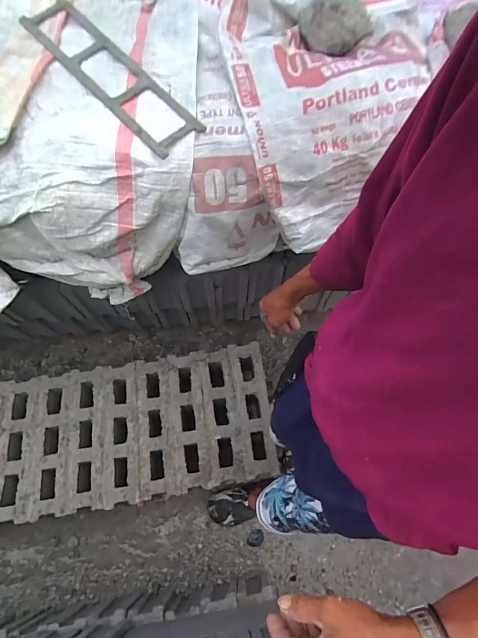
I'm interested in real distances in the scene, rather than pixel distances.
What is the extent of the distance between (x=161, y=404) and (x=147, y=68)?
0.819m

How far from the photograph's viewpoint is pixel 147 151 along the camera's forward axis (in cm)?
58.6

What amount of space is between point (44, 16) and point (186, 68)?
27.9 cm

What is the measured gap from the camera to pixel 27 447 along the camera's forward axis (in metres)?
1.055

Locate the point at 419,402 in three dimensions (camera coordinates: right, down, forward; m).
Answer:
(0.139, 0.065, 0.266)

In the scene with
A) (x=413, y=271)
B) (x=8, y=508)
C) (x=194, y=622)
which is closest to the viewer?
(x=413, y=271)

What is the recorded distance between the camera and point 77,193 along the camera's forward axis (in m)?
0.597

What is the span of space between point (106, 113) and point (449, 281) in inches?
23.32

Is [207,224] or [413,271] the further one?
[207,224]

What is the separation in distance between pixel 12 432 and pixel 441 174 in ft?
4.030

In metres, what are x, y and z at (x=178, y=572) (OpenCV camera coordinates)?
(-0.195, 0.821, 1.137)

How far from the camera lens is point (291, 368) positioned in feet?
2.014

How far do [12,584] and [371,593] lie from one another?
1.144 metres

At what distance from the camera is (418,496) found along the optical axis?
0.317m

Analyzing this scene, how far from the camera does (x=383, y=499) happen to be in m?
0.389

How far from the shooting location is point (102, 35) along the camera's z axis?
65.0cm

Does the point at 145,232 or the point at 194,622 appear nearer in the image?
the point at 145,232

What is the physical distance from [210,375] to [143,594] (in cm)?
71.8

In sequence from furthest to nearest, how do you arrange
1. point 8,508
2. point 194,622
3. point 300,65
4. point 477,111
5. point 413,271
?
1. point 8,508
2. point 194,622
3. point 300,65
4. point 413,271
5. point 477,111

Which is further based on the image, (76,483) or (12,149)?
(76,483)

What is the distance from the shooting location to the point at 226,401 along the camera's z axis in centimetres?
109.6

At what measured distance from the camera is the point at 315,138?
604 millimetres

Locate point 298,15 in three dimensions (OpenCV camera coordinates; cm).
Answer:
(10.9, -53.9, 67.5)
